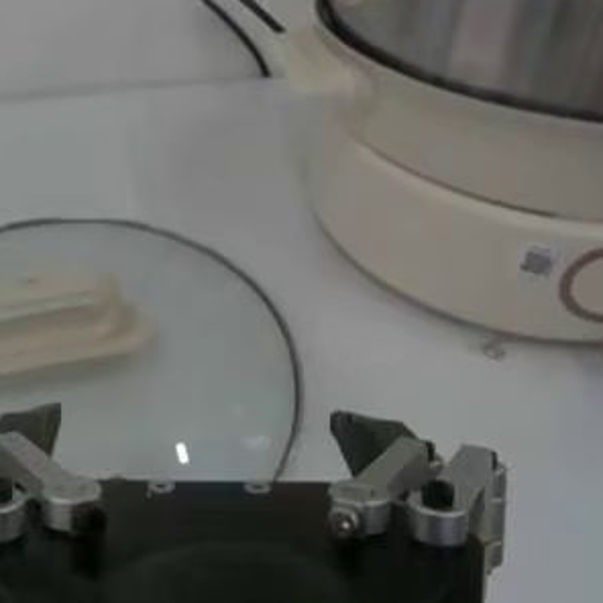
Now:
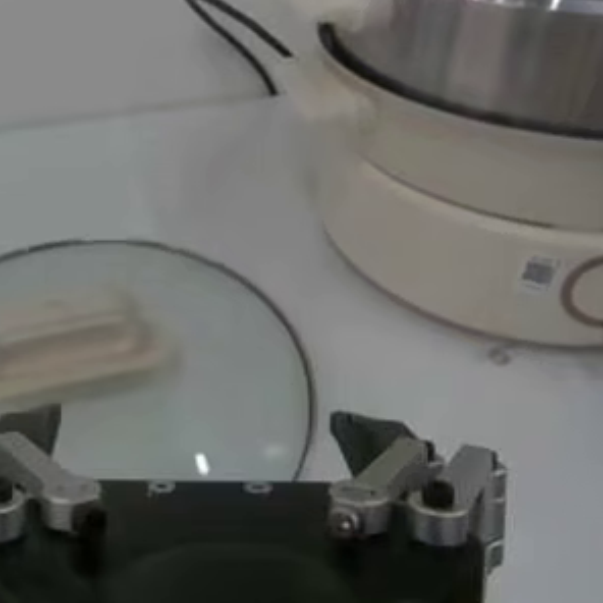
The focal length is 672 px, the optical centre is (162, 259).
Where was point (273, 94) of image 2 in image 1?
[266, 75]
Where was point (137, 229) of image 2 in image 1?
[120, 209]
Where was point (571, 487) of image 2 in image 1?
[564, 487]
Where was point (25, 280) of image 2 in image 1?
[1, 258]
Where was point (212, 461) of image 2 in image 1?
[193, 451]
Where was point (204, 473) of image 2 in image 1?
[187, 465]
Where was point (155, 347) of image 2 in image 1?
[135, 331]
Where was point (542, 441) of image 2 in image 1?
[535, 438]
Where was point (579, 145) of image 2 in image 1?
[587, 129]
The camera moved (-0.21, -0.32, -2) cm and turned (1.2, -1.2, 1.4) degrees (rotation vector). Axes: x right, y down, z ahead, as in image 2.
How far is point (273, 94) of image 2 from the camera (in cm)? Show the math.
Same point in image 1: (266, 75)
Lens distortion: small
With the camera's turn undone = (266, 75) rotated by (-1.2, 1.2, -1.4) degrees = (275, 87)
Shift in y = 87 - 94 = -7 px, too small to triangulate
Depth by eye ~ 69.5 cm
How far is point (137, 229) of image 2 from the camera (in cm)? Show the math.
Same point in image 1: (120, 209)
Lens distortion: small
With the camera's turn undone = (120, 209) rotated by (-1.2, 1.2, -1.4) degrees = (133, 224)
Shift in y = 224 - 229 = -5 px, too small to triangulate
Depth by eye ~ 52.6 cm
